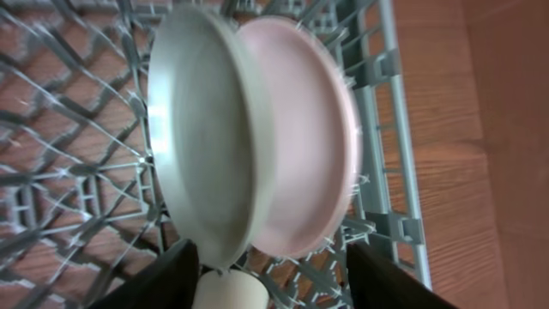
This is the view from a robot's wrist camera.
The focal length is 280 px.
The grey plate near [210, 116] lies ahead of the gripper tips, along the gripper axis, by 5.1 inches.
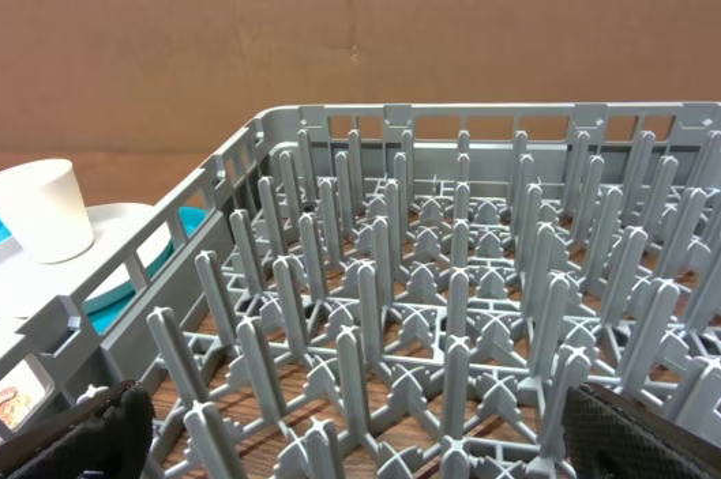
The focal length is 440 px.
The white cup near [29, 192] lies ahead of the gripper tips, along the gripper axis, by 11.7 inches.
